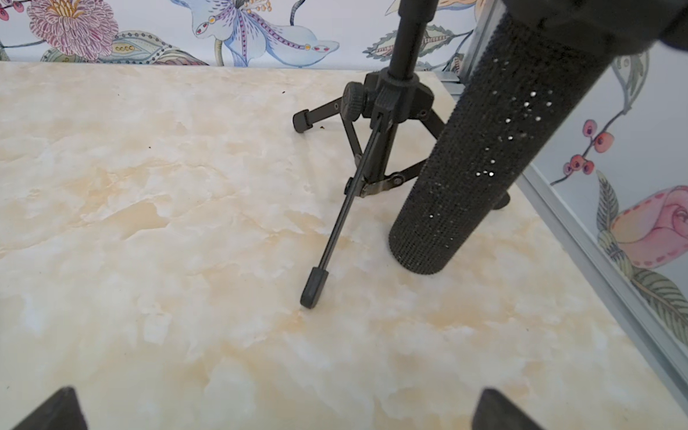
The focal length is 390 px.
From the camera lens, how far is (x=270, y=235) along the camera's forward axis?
0.866 feet

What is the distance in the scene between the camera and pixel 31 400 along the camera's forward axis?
165 millimetres

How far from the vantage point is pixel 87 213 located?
24.7 cm

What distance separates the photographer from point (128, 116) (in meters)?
0.331

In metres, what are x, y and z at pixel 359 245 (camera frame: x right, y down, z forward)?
(0.009, 0.018, 0.272)

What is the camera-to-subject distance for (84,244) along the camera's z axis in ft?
0.751

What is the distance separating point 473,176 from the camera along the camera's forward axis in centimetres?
19.2

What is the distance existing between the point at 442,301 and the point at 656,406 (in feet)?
0.363

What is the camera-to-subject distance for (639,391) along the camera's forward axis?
0.237m

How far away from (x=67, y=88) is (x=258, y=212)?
252 millimetres

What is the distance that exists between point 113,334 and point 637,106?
1.441 ft

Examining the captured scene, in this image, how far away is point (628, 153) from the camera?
0.380m

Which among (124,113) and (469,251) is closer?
(469,251)

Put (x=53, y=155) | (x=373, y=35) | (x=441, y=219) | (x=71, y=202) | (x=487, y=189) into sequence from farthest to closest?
(x=373, y=35) > (x=53, y=155) > (x=71, y=202) > (x=441, y=219) > (x=487, y=189)

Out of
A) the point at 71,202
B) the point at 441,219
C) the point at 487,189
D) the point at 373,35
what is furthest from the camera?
the point at 373,35

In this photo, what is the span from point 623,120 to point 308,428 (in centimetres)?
37.4

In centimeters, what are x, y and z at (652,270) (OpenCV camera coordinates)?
(23.9, 4.0, 35.3)

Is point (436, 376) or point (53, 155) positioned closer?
point (436, 376)

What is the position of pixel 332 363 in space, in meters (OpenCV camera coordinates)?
(-0.008, 0.072, 0.210)

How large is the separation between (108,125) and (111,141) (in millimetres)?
25

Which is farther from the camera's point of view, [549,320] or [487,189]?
[549,320]

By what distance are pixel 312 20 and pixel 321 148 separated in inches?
6.62

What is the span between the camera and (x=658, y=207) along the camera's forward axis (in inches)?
13.88
